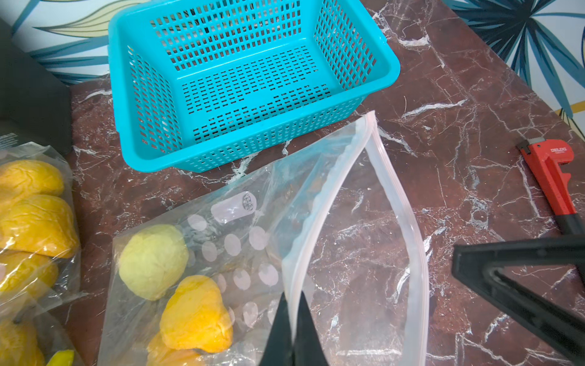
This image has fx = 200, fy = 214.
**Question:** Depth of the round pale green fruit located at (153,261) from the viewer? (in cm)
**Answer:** 24.5 cm

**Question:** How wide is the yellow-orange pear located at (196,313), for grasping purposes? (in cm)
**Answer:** 7.4 cm

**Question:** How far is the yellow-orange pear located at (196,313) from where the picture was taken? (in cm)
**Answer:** 23.0 cm

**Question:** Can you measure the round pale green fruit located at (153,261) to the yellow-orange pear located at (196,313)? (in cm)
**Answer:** 7.8 cm

